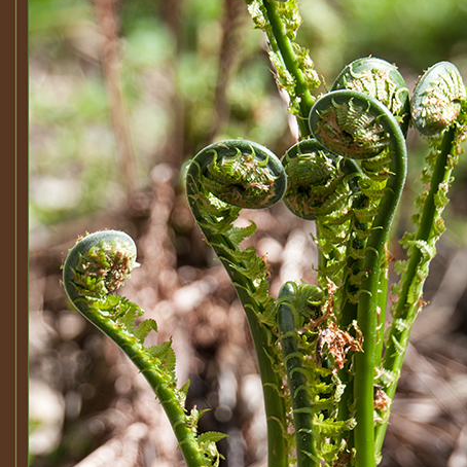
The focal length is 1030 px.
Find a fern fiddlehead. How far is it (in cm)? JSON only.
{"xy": [384, 175], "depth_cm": 34.5}
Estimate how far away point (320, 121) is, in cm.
33.1
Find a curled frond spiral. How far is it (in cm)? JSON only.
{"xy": [238, 174], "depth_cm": 33.8}
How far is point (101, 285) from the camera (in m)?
0.35
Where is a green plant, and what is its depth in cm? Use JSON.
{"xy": [306, 323], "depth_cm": 35.7}
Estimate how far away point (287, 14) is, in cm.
36.4
